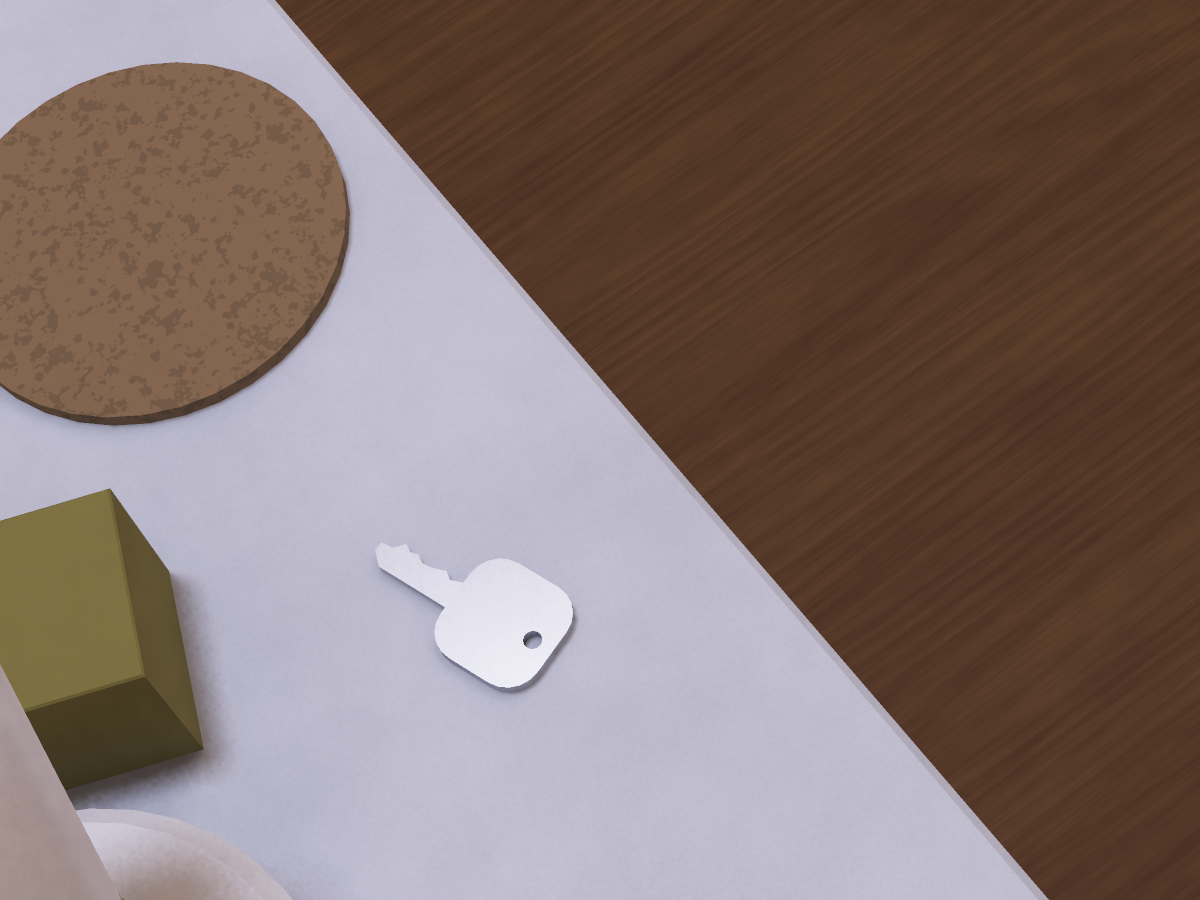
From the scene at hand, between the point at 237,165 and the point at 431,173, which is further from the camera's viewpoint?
the point at 431,173

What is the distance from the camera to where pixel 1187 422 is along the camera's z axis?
1485mm

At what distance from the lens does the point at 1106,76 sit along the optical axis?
1.602m

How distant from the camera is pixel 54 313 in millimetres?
556

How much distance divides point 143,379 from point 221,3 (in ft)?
0.345

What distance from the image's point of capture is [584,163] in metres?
1.626

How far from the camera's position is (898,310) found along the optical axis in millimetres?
1545

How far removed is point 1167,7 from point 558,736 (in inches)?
48.63

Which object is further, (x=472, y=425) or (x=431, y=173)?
(x=431, y=173)

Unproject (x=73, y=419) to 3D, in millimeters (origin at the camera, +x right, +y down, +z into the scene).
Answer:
(-117, -7, 547)

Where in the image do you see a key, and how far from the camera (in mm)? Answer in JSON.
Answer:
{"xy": [489, 616], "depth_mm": 509}

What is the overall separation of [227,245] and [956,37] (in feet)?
3.751

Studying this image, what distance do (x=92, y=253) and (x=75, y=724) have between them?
12.8 cm

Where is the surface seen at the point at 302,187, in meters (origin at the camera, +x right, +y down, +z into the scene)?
(-0.068, -0.060, 0.562)

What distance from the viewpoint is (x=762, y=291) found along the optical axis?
1564mm

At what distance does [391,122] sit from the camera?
166.1cm

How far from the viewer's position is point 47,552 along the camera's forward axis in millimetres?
485
